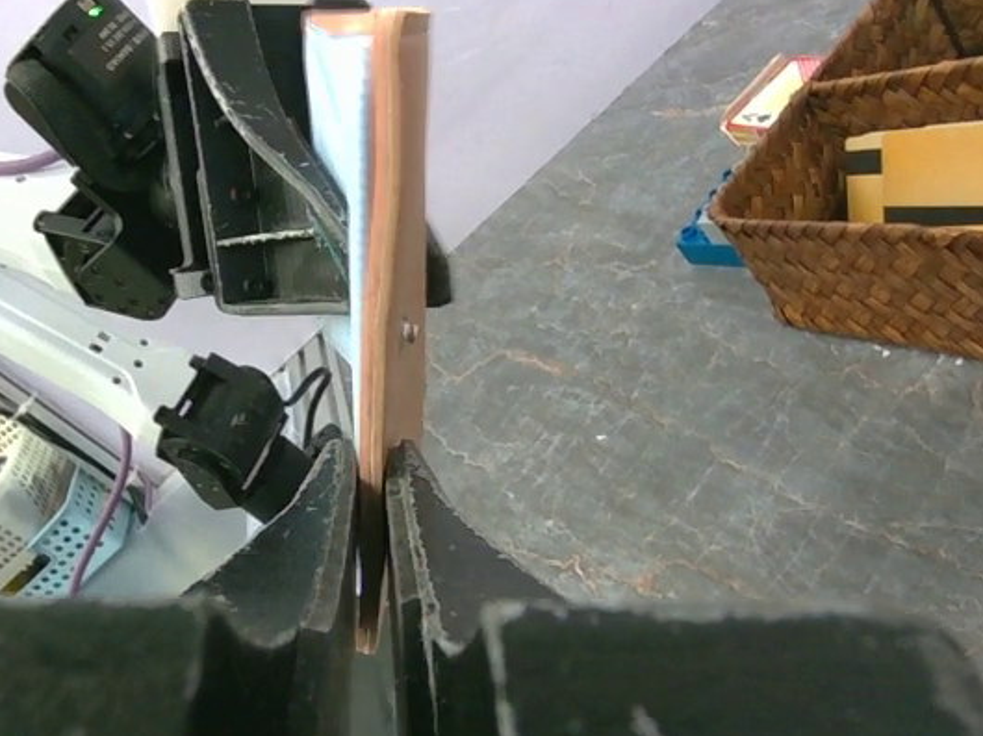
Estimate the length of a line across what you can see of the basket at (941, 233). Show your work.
Actual span ≈ 12.3 cm
Edge pixels: (941, 65), (941, 351)
Apparent span = 351 − 65 = 286 px
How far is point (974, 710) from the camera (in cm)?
3.3
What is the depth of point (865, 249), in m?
0.324
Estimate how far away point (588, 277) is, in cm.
58.6
